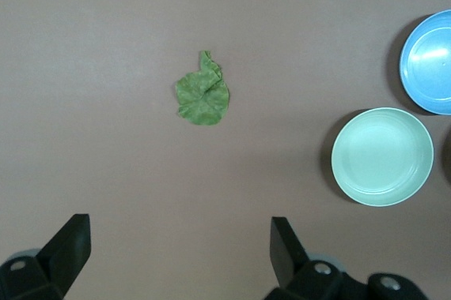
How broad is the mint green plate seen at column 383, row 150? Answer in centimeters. Roughly 19.7 centimeters.
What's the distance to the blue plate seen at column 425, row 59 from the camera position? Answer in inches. About 23.4 inches.
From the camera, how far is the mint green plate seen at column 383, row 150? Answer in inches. I'd say 24.1 inches.
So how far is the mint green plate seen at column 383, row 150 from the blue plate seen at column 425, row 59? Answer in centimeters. They're about 19.4 centimeters apart.
